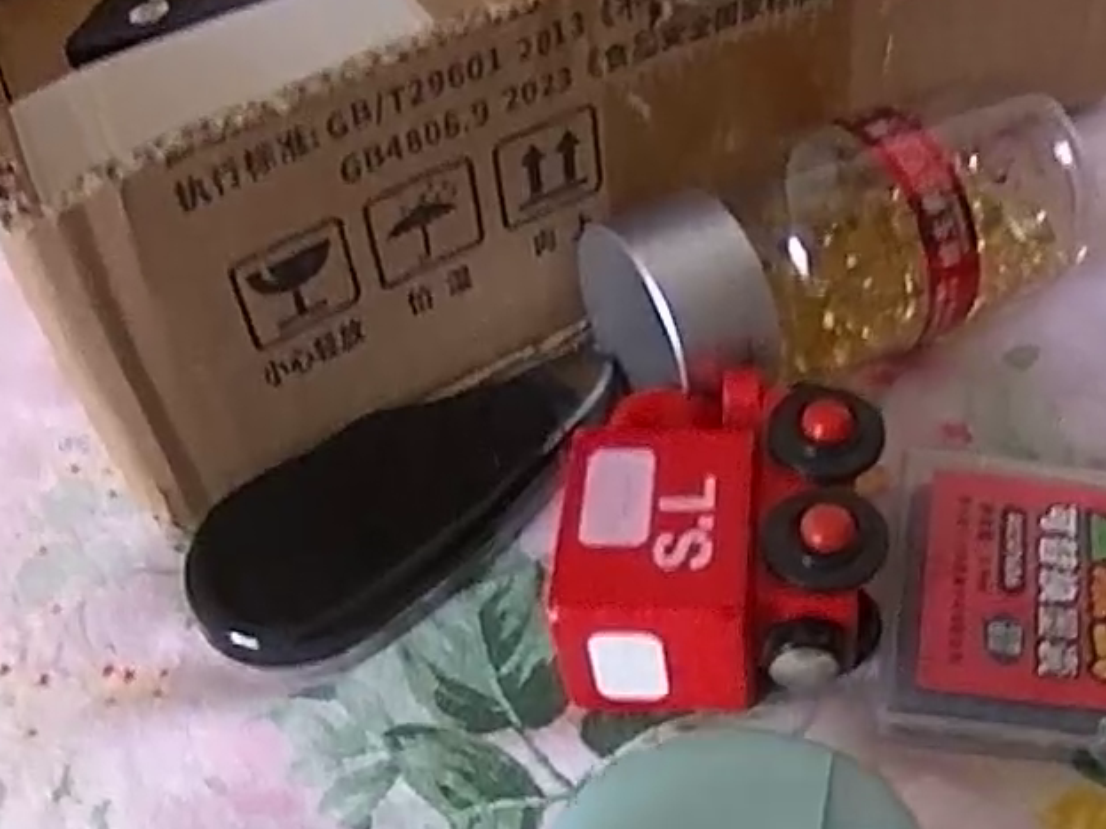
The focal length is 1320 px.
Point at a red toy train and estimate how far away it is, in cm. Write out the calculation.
Position in the image: (712, 558)
Edge pixels: (556, 544), (888, 537)
Size in pixels = sqrt((888 - 556)^2 + (544 - 537)^2) = 332 px
Physical size ≈ 4.9 cm
Depth = focal length * physical size / size in pixels = 1320 * 4.9 / 332 = 19.5 cm
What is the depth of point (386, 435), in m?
0.226
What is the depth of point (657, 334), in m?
0.215
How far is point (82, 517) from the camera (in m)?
0.230
